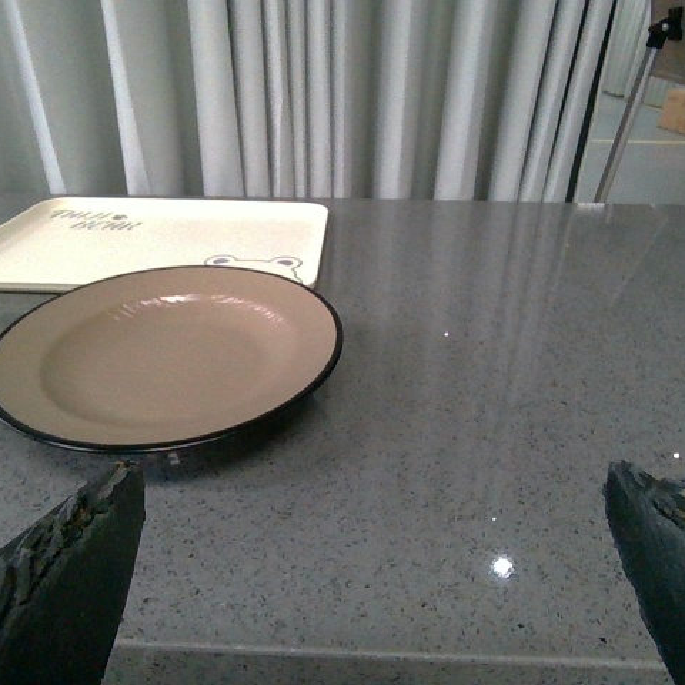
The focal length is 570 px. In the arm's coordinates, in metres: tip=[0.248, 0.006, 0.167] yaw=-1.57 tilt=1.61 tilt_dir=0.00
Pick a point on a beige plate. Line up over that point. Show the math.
Beige plate: pixel (160, 357)
Spot straight below the gripper: below the picture
Gap right in the picture ~ -0.121 m
Gap up in the picture ~ 0.273 m
Picture right, in the arm's axes = (cos(yaw), sin(yaw)) = (cos(-1.57), sin(-1.57)) = (0.001, -1.000)
Picture up, in the arm's axes = (-sin(yaw), cos(yaw)) = (1.000, 0.001)
Move = gap right * picture right + gap up * picture up = -0.121 * (0.001, -1.000) + 0.273 * (1.000, 0.001) = (0.273, 0.121) m
New position = tip + move = (0.248, 0.006) + (0.273, 0.121) = (0.521, 0.127) m
Distance to move = sqrt(0.273**2 + 0.121**2) = 0.299 m
Already lined up (within 0.02 m)? 0.299 >= 0.02, so no
